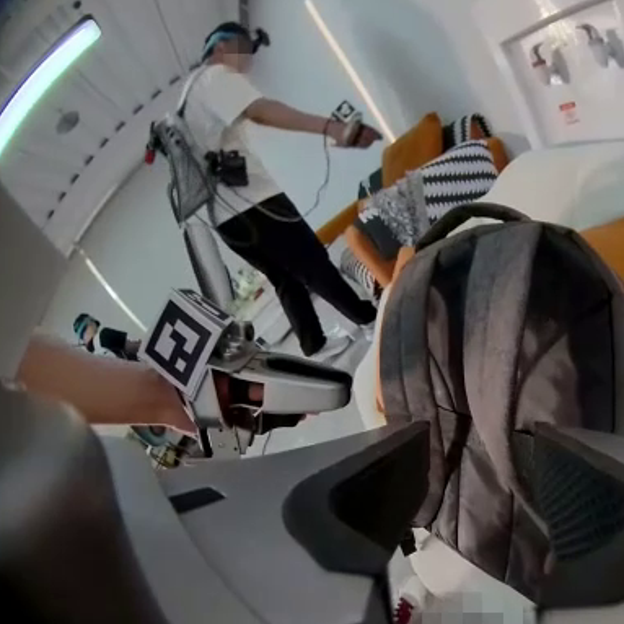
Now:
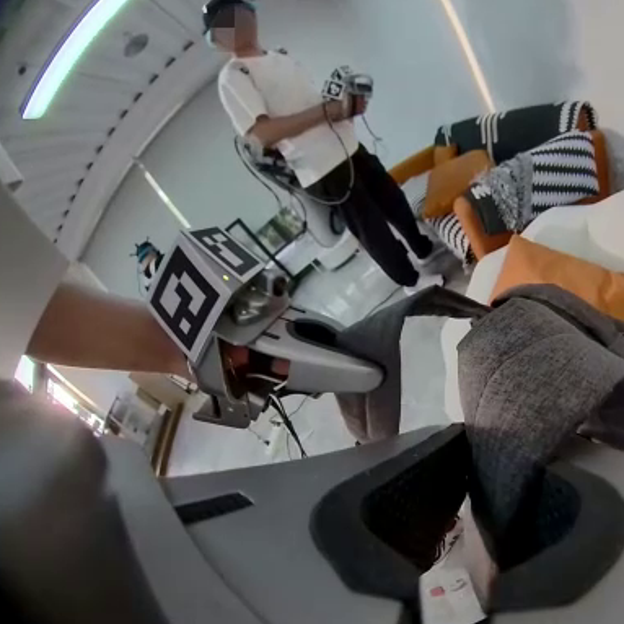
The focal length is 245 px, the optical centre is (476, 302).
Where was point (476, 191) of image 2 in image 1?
[363, 215]
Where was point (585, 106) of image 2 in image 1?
[476, 117]
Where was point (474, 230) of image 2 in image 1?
[372, 259]
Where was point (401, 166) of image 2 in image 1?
[327, 227]
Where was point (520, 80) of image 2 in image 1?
[415, 112]
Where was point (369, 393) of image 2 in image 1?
moved
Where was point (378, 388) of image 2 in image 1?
moved
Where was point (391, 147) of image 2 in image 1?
[320, 211]
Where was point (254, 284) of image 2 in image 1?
moved
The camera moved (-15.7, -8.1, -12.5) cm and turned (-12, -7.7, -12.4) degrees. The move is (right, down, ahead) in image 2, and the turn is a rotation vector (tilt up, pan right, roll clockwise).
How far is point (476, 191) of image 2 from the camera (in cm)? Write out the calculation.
In image 1: (363, 215)
Lens distortion: too large to triangulate
Estimated depth ≈ 71.6 cm
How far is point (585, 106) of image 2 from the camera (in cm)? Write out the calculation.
In image 1: (476, 117)
Lens distortion: too large to triangulate
Estimated depth ≈ 75.6 cm
